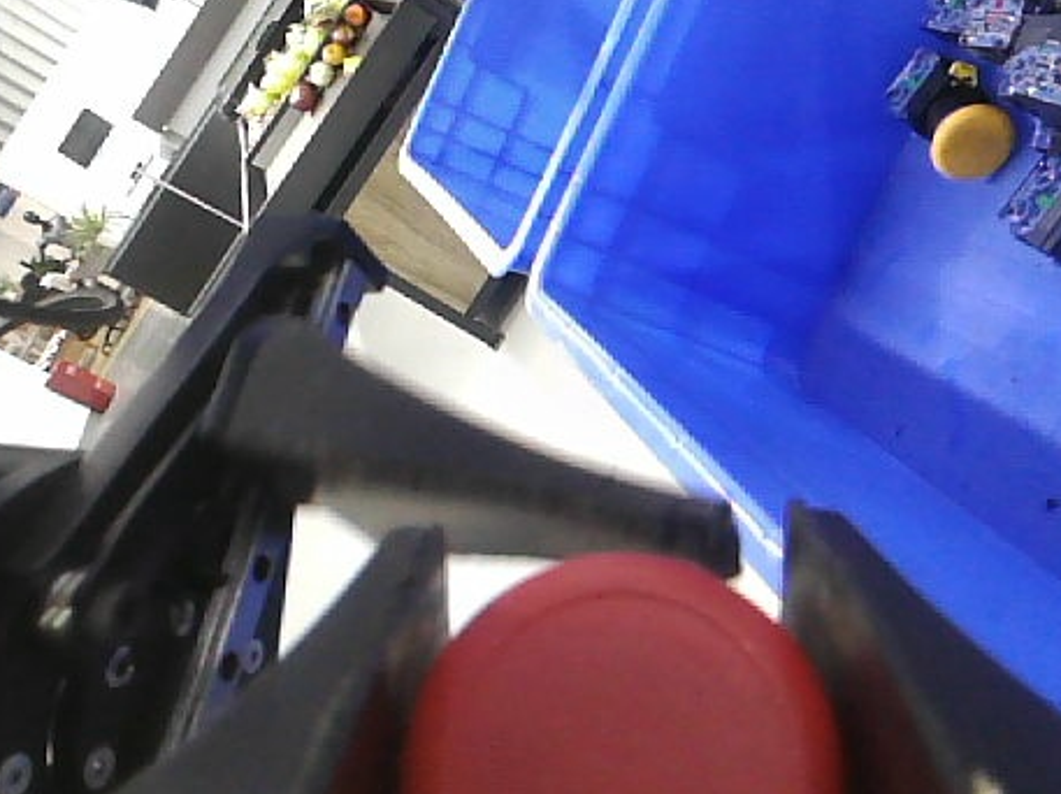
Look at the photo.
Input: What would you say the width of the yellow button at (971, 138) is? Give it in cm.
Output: 3.7 centimeters.
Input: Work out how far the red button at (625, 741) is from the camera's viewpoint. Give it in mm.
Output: 87 millimeters.
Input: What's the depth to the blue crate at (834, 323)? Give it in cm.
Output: 60.3 centimeters.
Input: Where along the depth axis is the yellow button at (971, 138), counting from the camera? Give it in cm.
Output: 52.7 centimeters.
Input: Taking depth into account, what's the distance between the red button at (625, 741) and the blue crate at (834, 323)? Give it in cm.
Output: 53.2 centimeters.
